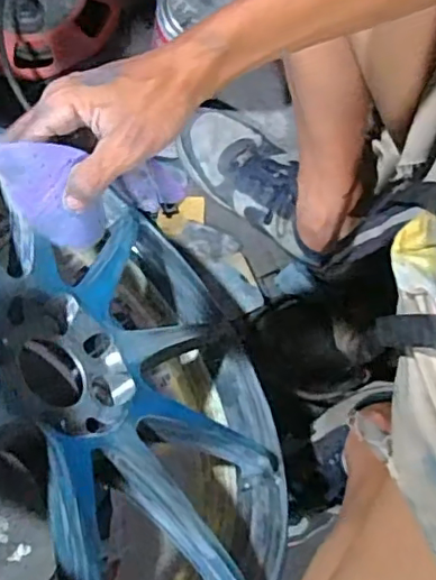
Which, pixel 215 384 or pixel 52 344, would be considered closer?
pixel 52 344

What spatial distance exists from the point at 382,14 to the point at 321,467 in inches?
17.02

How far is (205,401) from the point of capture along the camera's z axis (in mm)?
617

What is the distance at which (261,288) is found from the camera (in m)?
0.77

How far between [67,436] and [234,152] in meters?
0.42

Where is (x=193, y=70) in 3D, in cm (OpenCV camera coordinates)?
(-1.5, -13.2, 37.8)

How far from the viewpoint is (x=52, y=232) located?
40.7cm

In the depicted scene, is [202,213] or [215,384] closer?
[215,384]

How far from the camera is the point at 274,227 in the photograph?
0.70 meters

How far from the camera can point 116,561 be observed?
590 mm

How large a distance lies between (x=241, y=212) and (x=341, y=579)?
42.3 cm

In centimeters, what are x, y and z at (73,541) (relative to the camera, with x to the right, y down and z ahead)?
(-8.0, 13.9, 35.6)

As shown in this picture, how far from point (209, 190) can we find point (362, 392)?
0.28 m

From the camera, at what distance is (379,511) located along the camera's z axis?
464 mm

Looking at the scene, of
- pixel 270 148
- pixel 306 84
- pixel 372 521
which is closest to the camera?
pixel 372 521

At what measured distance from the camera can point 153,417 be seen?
1.608ft

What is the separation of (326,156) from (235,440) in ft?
0.94

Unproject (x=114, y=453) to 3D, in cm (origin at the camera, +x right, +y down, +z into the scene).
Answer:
(-7.1, 11.1, 43.6)

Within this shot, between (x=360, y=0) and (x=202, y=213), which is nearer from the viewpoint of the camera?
(x=360, y=0)

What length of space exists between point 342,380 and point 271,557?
0.28 m

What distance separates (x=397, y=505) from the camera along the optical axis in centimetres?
45.5

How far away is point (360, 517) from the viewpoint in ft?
1.68

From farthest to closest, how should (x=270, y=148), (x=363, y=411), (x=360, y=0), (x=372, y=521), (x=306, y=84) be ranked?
(x=270, y=148) > (x=363, y=411) > (x=306, y=84) > (x=372, y=521) > (x=360, y=0)
